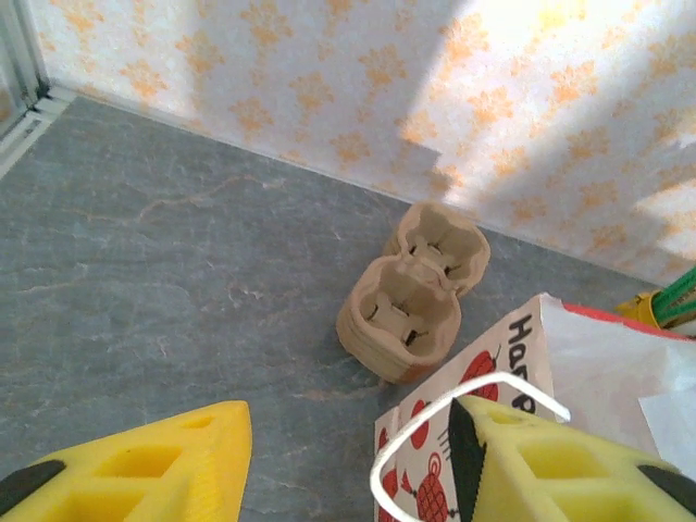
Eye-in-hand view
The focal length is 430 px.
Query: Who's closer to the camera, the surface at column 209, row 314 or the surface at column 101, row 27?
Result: the surface at column 209, row 314
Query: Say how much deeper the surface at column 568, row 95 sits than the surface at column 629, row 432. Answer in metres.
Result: approx. 0.240 metres
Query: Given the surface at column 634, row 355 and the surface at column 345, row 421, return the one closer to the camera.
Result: the surface at column 634, row 355
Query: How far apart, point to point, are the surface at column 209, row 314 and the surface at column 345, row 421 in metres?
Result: approx. 0.174 metres
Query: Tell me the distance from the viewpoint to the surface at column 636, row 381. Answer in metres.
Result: approx. 0.260 metres
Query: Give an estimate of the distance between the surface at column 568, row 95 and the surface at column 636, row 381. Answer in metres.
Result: approx. 0.375 metres
